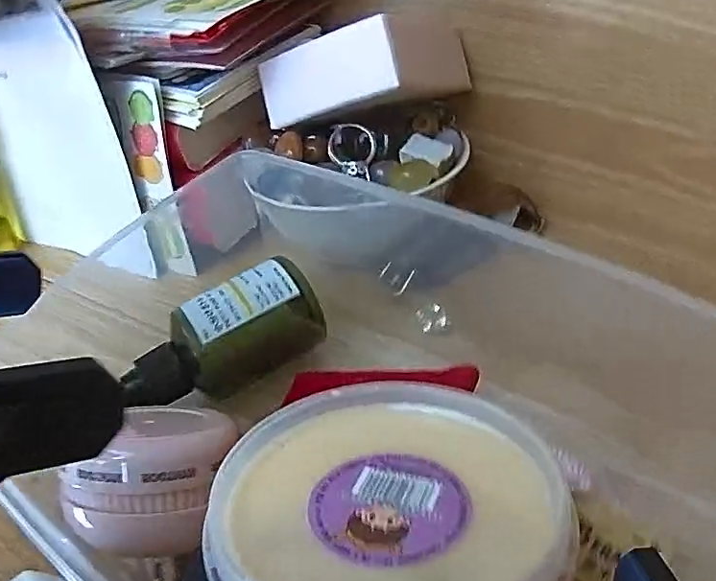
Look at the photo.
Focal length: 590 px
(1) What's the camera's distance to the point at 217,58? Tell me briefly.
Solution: Maybe 9.4 inches.
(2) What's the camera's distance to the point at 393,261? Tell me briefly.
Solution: Maybe 9.3 inches.
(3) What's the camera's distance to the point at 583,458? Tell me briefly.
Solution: Maybe 8.0 inches.
